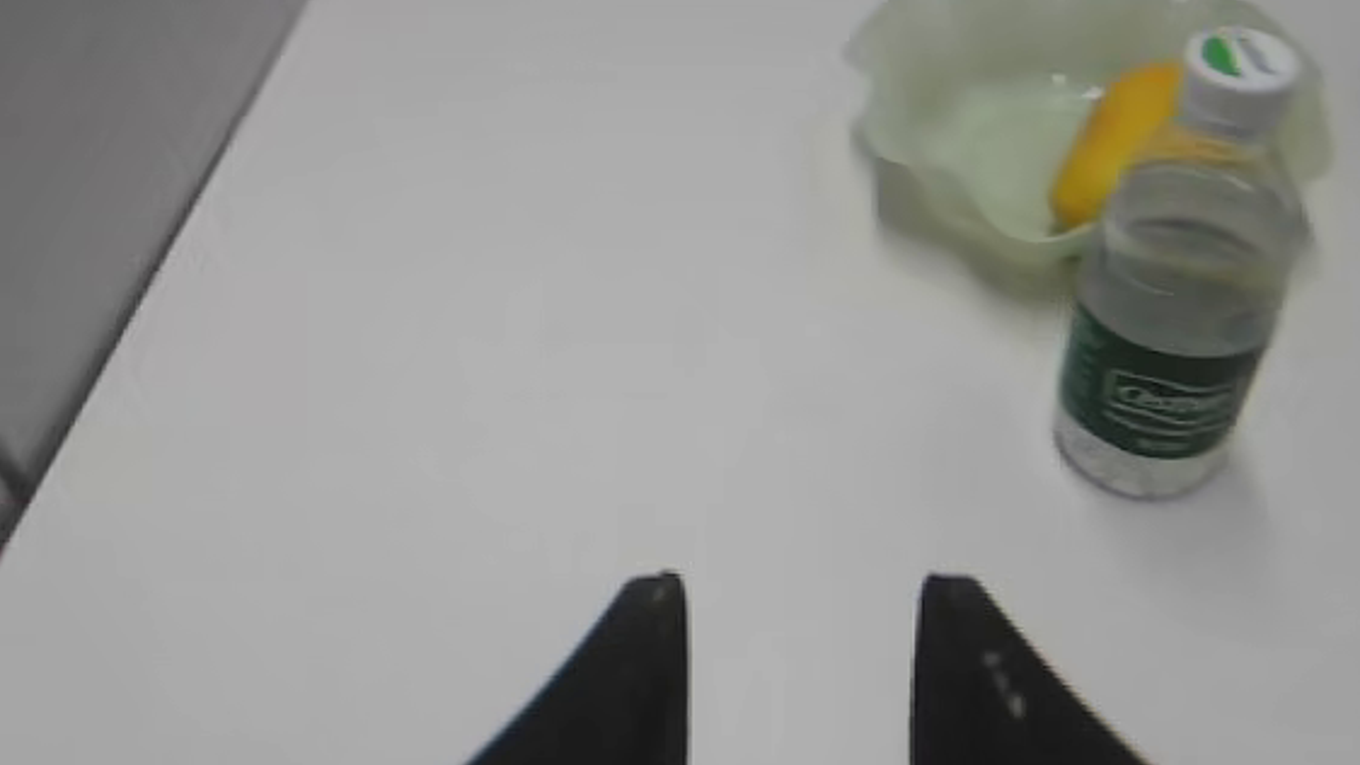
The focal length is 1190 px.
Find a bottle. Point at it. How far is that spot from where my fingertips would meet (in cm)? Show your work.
Where the fingertips would meet: at (794, 658), depth ≈ 12.0 cm
Bottle: at (1199, 236), depth ≈ 35.3 cm
Ahead = object depth - fingertip depth = 35.3 - 12.0 = 23.3 cm
Right of the fingertips ≈ 12.4 cm
Down from the fingertips ≈ -6.4 cm
Straight-line distance = √(ahead² + right² + down²) = √(23.3² + 12.4² + (-6.4)²) = 27.2 cm
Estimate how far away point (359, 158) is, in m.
0.572
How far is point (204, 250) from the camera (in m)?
0.526
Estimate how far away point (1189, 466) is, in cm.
41.9
